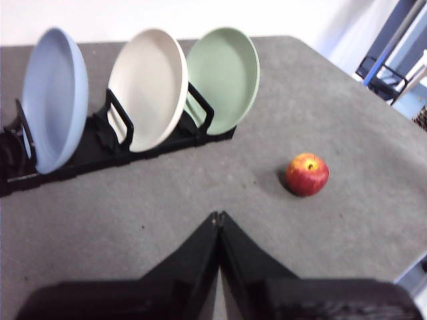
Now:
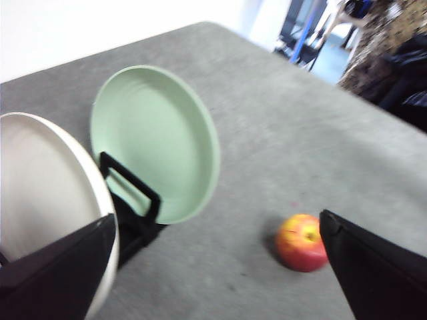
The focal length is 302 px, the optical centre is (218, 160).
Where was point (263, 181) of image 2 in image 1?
[292, 141]
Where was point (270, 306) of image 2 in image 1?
[267, 204]
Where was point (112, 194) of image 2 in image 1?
[184, 110]
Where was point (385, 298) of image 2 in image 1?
on the gripper
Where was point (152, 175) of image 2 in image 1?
[213, 102]
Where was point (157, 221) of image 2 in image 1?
[207, 132]
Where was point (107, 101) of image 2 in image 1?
[198, 49]
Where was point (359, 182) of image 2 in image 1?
[376, 167]
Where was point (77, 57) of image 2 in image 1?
[185, 37]
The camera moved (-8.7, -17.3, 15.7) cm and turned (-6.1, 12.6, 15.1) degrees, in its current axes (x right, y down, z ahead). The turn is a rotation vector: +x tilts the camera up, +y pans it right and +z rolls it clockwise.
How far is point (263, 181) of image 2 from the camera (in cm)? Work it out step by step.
In image 1: (292, 141)
Lens distortion: small
Without the rotation = (292, 141) rotated by (6.1, -12.6, -15.1) degrees = (214, 100)
Parallax in y = 100 - 181 = -81 px
Pixels from centre = 100 - 160 = -60 px
Depth = (focal length * move down - pixels from centre * move ahead) / parallax = (302 * (-17.3) - (-60) * 15.7) / (-81) = (-5224.6 - (-942)) / (-81) = -4282.6 / (-81) = 52.9 cm
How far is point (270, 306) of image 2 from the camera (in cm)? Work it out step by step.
In image 1: (267, 204)
Lens distortion: small
Without the rotation = (267, 204) rotated by (6.1, -12.6, -15.1) degrees = (206, 166)
Parallax in y = 166 - 306 = -140 px
Pixels from centre = 166 - 160 = 6 px
Depth = (focal length * move down - pixels from centre * move ahead) / parallax = (302 * (-17.3) - 6 * 15.7) / (-140) = (-5224.6 - 94.2) / (-140) = -5318.8 / (-140) = 38.0 cm
